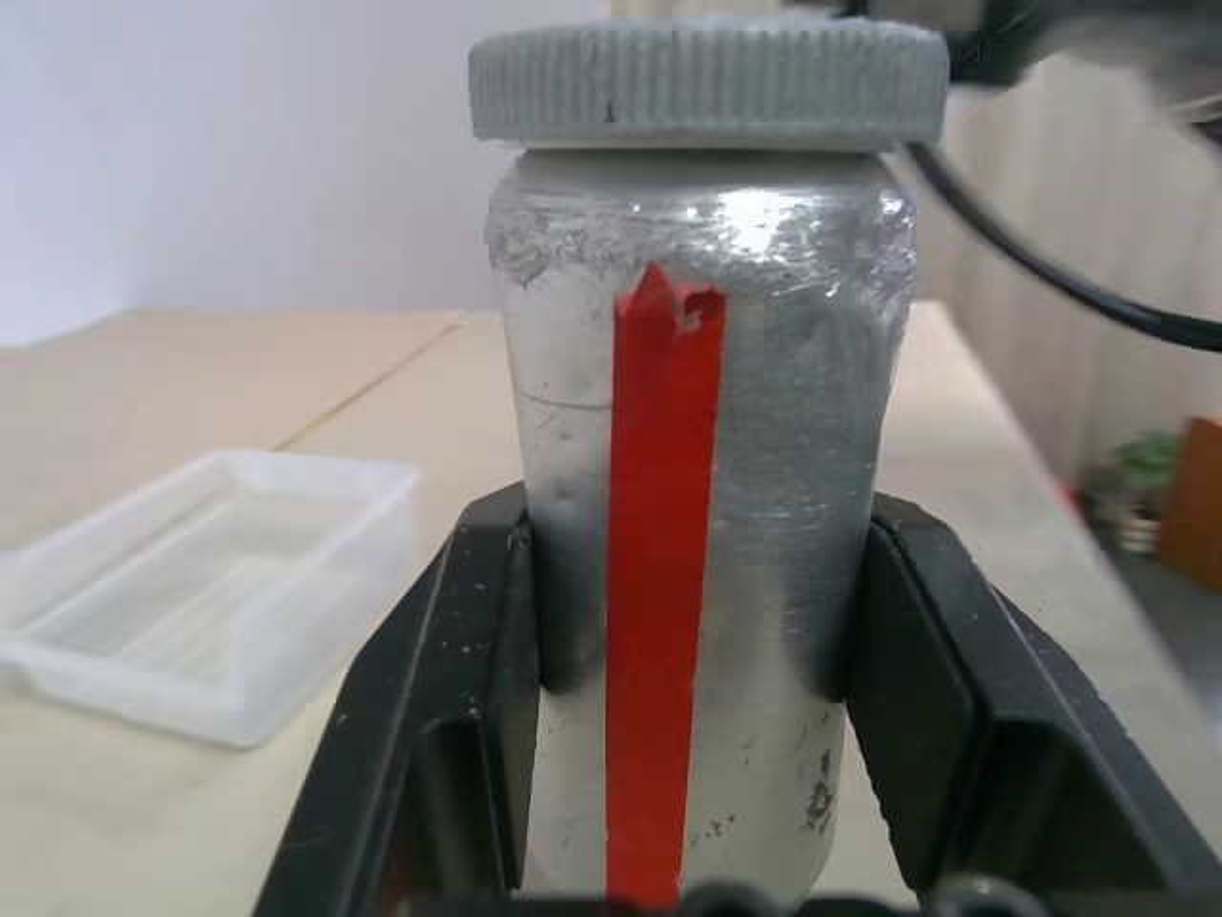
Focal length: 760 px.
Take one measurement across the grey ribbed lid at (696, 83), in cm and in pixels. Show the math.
Physical size ≈ 4.3 cm
Opposite edges: (468, 83), (948, 83)
Apparent size = 948 − 468 = 480 px
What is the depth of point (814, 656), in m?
0.080
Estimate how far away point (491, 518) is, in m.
0.083
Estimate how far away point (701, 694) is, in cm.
7.9
